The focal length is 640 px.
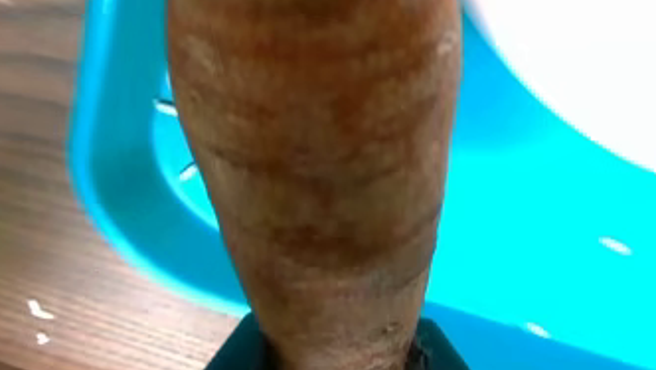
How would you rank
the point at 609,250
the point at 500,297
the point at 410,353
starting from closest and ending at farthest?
the point at 410,353 → the point at 609,250 → the point at 500,297

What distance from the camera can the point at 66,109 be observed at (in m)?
0.166

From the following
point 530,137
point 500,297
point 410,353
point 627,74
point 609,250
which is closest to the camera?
point 410,353

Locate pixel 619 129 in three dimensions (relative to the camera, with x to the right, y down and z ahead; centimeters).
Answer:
(5.5, -1.0, 11.9)

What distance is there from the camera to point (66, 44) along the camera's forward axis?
151 mm

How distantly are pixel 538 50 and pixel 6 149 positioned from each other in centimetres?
14.4

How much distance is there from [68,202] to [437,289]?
113 mm

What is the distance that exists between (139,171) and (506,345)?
12.3 cm

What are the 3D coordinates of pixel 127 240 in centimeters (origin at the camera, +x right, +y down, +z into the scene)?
(-5.2, 1.4, 17.0)

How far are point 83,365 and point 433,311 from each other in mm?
142

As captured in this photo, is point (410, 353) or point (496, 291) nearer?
point (410, 353)

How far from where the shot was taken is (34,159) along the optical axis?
18.0cm

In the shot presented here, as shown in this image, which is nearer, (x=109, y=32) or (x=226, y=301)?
(x=109, y=32)

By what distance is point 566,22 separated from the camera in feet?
0.363

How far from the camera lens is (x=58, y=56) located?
0.153 m

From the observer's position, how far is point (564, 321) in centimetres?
20.1

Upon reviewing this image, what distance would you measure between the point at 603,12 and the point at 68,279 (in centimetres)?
18.4

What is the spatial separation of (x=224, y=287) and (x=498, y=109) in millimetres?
92

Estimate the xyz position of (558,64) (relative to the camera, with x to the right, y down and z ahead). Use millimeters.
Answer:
(41, -22, 113)

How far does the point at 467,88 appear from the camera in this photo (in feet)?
0.466

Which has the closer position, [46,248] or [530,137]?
[530,137]

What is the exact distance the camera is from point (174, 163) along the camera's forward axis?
170 millimetres

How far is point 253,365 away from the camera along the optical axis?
7.9cm
